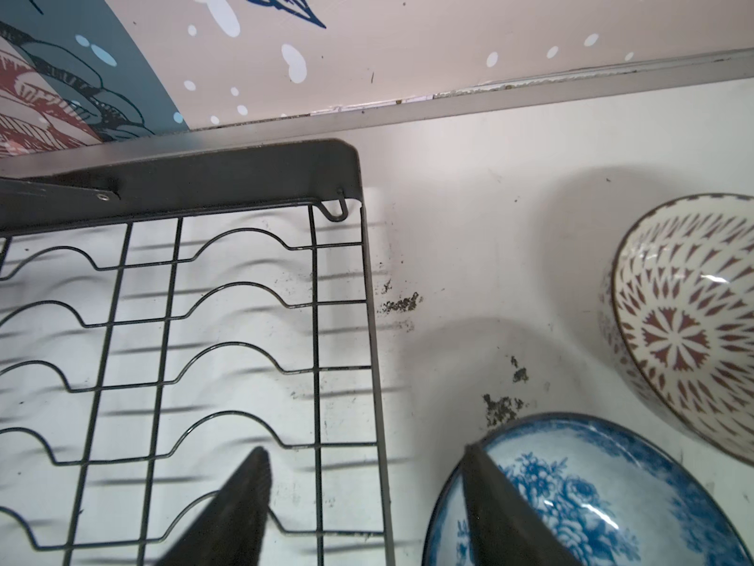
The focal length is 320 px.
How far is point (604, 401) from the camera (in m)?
0.180
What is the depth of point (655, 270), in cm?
17.9
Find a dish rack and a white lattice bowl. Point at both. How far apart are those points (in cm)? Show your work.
Dish rack: pixel (146, 312), depth: about 20.8 cm
White lattice bowl: pixel (716, 270), depth: about 17.2 cm
Offset in the image plane: about 33.5 cm
Depth offset = 20.8 - 17.2 = 3.6 cm
Total distance = sqrt(offset in the image plane^2 + depth offset^2) = sqrt(33.5^2 + 3.6^2) = 33.7 cm
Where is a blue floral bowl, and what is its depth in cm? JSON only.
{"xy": [622, 505], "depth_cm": 14.6}
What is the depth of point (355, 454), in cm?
18.0
